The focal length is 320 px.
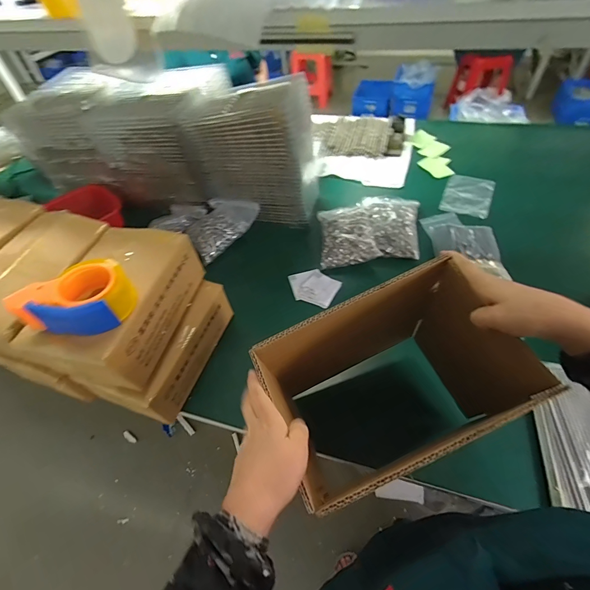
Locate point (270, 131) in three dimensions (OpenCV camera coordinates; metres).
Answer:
(-0.056, -0.376, 0.738)

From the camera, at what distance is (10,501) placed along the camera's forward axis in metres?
1.529

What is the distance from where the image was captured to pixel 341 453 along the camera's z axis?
70.1cm

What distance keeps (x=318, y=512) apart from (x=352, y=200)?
927 millimetres

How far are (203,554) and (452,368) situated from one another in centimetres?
44.5

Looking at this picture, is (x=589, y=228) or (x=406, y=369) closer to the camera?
(x=406, y=369)

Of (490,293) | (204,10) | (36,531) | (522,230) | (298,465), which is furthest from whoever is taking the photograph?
(36,531)

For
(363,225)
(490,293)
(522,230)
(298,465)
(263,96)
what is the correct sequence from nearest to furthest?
(298,465), (490,293), (263,96), (363,225), (522,230)

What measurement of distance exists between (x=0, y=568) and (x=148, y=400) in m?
1.620

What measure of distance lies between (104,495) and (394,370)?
127.2cm

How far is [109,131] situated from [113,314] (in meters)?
0.649

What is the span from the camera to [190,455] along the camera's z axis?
4.297 feet

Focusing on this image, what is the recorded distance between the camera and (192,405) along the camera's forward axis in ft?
3.509

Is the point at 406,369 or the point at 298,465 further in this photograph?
the point at 406,369

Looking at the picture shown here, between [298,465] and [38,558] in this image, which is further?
[38,558]

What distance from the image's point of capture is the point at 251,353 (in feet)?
1.170

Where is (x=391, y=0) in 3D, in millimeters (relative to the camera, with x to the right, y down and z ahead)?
(167, -512, 559)

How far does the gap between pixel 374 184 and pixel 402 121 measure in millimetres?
311

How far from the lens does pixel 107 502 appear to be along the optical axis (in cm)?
122.9

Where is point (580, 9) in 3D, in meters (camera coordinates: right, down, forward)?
(0.482, -0.483, 0.542)

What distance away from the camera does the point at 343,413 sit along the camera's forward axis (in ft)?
2.348

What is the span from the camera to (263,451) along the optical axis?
27.5cm

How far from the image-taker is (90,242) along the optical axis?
2.001ft
